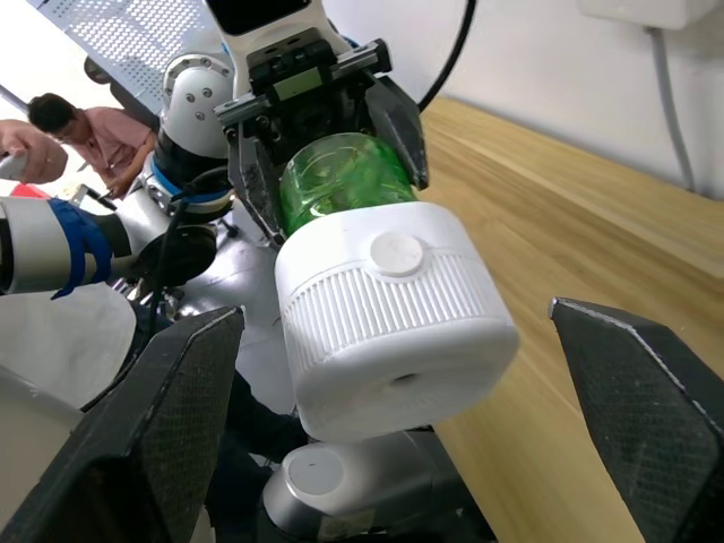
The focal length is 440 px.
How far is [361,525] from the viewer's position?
1.455 feet

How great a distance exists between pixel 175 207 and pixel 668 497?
32.4cm

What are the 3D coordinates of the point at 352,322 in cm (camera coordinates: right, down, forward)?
(-0.2, 1.2, 9.7)

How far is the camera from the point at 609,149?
0.48 metres

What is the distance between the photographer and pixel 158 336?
0.257 ft

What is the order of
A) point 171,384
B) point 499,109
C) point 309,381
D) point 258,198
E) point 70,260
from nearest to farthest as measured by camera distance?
point 171,384
point 309,381
point 258,198
point 70,260
point 499,109

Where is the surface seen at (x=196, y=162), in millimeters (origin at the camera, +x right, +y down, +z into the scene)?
(-113, -72, 298)

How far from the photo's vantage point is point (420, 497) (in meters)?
0.47

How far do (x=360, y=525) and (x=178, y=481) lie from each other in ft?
1.44

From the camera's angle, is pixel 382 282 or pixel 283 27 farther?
pixel 283 27

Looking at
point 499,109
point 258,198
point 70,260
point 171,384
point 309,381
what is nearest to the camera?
point 171,384

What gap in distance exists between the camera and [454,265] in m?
0.11

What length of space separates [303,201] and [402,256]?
0.06 meters

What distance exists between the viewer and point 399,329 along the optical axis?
95 millimetres

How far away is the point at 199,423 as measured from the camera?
0.08 m

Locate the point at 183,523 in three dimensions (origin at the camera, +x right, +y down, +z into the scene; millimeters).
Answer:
(-29, 41, 70)

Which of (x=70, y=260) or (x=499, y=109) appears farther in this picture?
(x=499, y=109)

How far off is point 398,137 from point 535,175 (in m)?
0.41

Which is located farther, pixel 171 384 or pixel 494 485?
pixel 494 485

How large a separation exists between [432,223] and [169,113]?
0.23 m

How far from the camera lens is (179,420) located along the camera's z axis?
0.227 ft

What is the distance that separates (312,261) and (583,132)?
49.6 cm

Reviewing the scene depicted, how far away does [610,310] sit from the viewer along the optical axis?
8.7 cm
